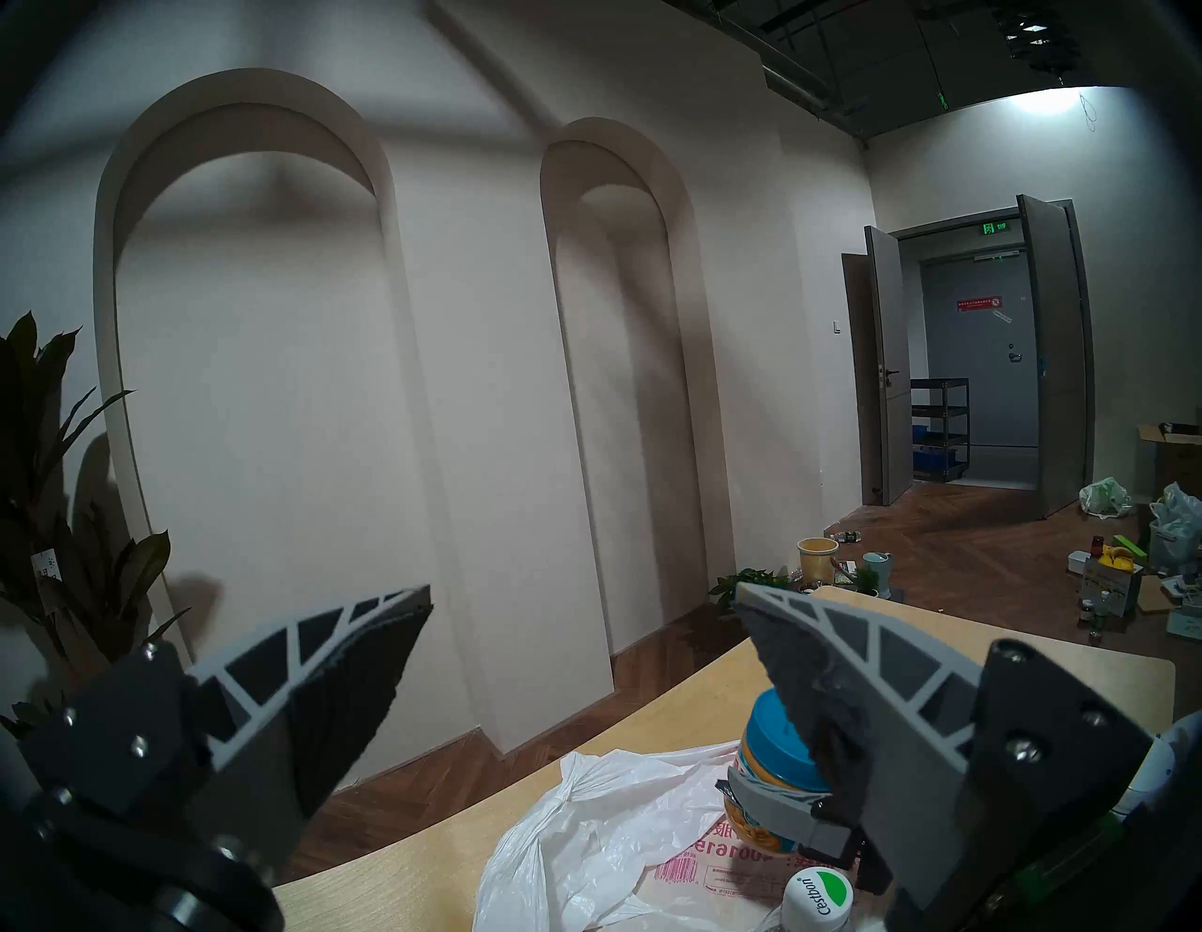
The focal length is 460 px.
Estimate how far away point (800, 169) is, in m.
2.979
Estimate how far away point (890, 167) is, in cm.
352.2
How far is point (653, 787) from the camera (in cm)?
38.7
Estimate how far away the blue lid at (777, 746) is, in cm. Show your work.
Physical span ≈ 5.5 cm
Edge pixels: (754, 705), (800, 787)
Span in pixels = √((800 − 754)² + (787 − 705)²) = 94 px
Depth = focal length × physical span ÷ span in pixels = 460 × 5.5 ÷ 94 = 26.9 cm
